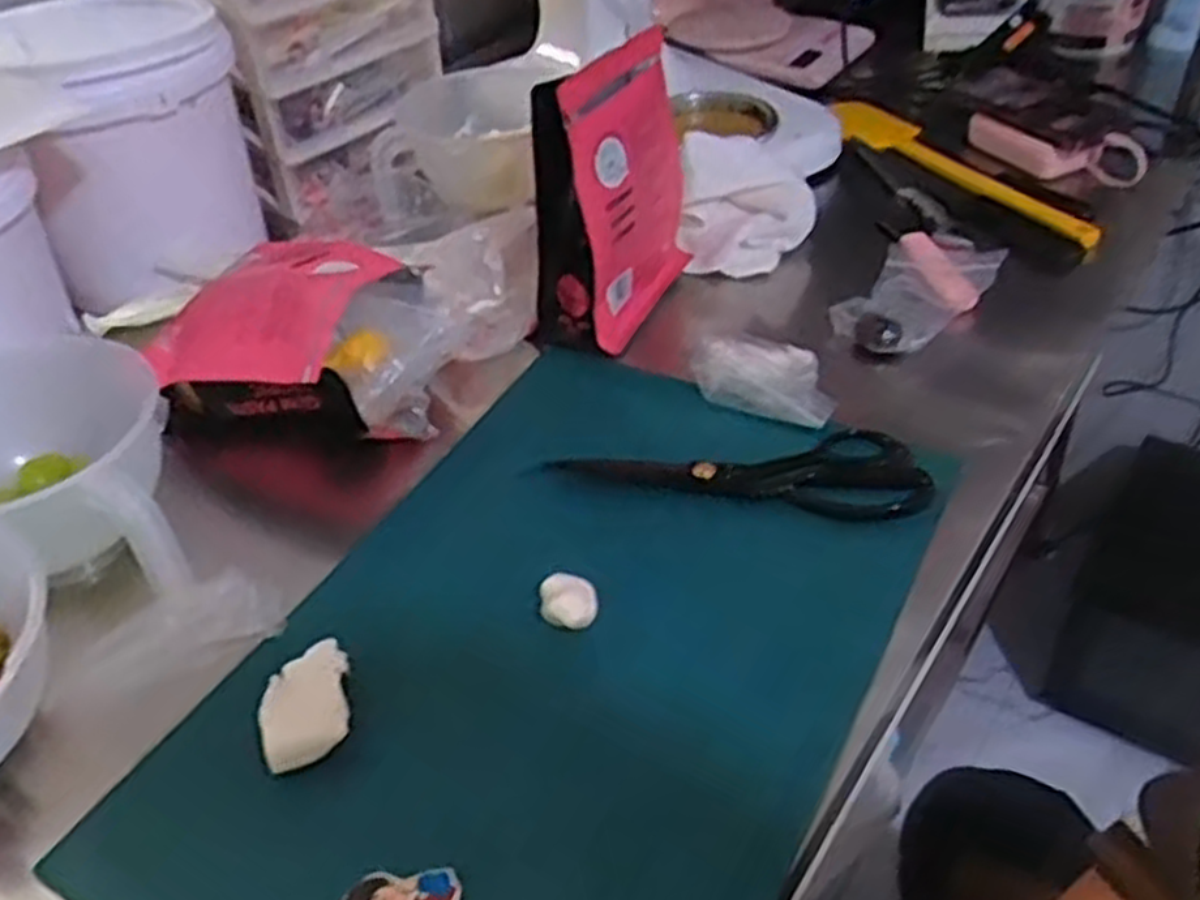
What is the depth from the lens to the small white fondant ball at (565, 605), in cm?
54.1
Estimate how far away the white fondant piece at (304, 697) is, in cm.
49.5
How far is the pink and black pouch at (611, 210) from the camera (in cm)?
72.9
